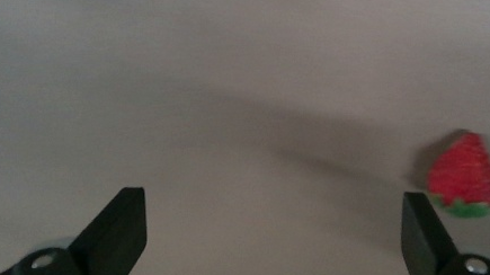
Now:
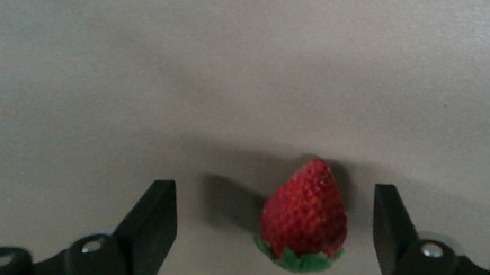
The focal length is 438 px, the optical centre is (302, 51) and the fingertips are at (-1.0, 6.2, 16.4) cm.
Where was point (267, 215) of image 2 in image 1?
[435, 175]
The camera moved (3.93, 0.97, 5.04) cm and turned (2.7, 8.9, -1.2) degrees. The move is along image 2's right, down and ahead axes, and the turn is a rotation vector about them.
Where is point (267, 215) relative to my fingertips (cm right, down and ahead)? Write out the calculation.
Match in image 1: (435, 175)
Lens distortion: small
Corrected for the turn = (435, 175) rotated by (-2.7, -8.9, 1.2) degrees = (362, 195)
Shift in x = 362 − 267 = 95 px
Pixels from centre = 362 − 302 = 60 px
Depth = (focal length × move right − pixels from centre × move ahead) ÷ shift = (438 × 3.93 − 60 × 5.04) ÷ 95 = (1721.34 − 302.4) ÷ 95 = 1418.94 ÷ 95 = 14.9 cm
Right of the camera = (x − centre x) × depth ÷ focal length = (267 − 302) × 14.9 ÷ 438 = -1.2 cm
Down from the camera = (y − centre y) × depth ÷ focal length = (215 − 51) × 14.9 ÷ 438 = 5.6 cm
From the fingertips = (right, down, depth) − fingertips = (-1.2, 5.6, 14.9) − (-1.0, 6.2, 16.4) = (-0.2, -0.6, -1.5) cm
Would the fingertips close on that exact spot? yes
